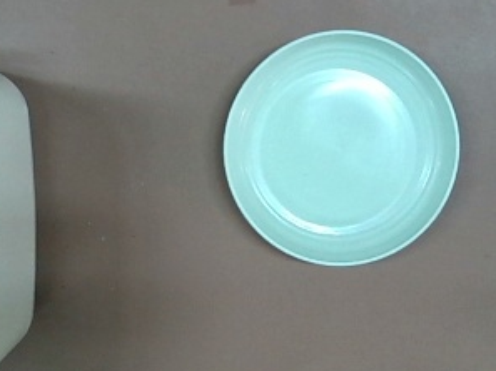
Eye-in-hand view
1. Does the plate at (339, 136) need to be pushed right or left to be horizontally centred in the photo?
left
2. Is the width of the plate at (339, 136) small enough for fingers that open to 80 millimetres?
no
